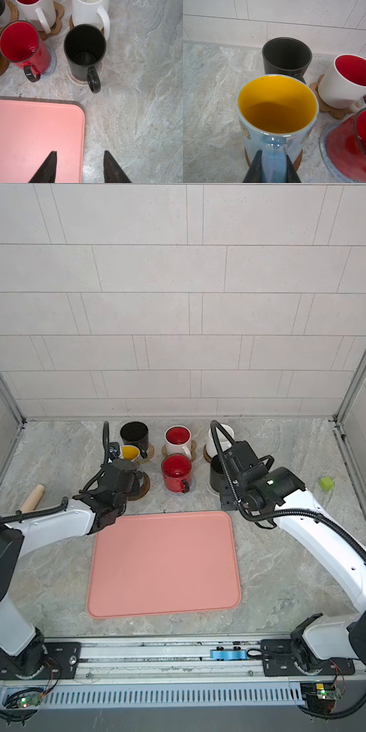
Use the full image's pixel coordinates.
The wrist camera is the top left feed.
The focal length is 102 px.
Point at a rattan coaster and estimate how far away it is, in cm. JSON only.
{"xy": [14, 14], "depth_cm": 32.4}
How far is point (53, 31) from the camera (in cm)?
30.9
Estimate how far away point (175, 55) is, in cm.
28.5
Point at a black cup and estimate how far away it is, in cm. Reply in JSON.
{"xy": [84, 52], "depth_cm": 28.5}
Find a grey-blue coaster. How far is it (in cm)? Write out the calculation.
Pixel: (51, 63)
Opposite edges: (47, 78), (51, 48)
Apparent size = √((51 - 47)² + (78 - 48)²) = 30 px
True size ≈ 8.5 cm
Distance from the camera = focal length × true size / apparent size = 102 × 8.5 / 30 = 28.9 cm
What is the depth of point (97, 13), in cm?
22.8
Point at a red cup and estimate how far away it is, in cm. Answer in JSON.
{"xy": [21, 46], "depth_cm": 27.4}
